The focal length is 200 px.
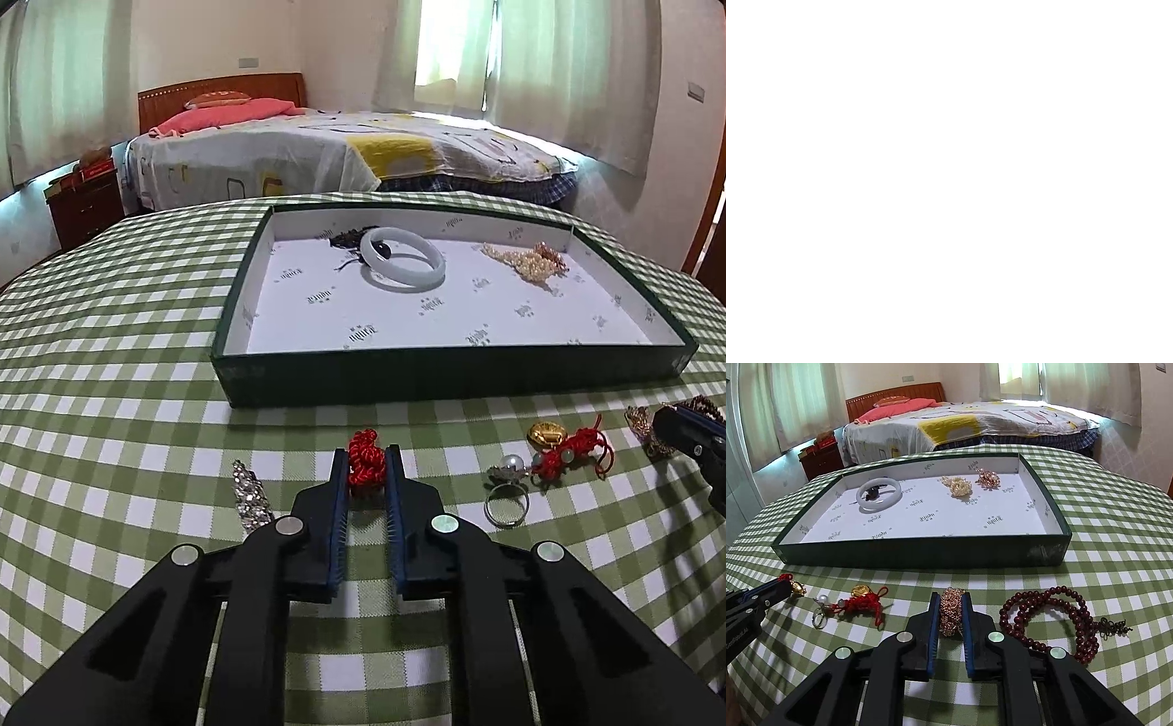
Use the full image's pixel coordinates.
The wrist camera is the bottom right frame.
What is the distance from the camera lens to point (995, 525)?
205mm

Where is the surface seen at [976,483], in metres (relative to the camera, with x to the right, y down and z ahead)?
(0.040, -0.090, 0.284)

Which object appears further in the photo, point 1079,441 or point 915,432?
point 1079,441

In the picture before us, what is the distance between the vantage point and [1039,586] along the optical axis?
144 mm

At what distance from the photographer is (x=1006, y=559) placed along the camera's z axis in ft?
0.509

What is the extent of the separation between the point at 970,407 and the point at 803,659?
4.528 feet

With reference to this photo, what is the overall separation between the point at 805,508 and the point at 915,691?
11.48 inches

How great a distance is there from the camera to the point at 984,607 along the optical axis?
138mm

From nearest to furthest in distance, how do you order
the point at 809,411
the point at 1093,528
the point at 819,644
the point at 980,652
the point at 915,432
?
the point at 980,652, the point at 819,644, the point at 1093,528, the point at 915,432, the point at 809,411

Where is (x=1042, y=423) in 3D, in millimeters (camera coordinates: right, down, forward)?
(463, -615, 793)

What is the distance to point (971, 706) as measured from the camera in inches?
3.40

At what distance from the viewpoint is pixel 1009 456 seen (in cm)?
28.9

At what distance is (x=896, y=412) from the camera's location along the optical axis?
5.591 feet

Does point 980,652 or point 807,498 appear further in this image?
point 807,498

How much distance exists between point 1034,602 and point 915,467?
283 millimetres

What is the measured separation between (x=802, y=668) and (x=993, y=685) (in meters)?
0.145

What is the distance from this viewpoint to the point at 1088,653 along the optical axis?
0.089 meters
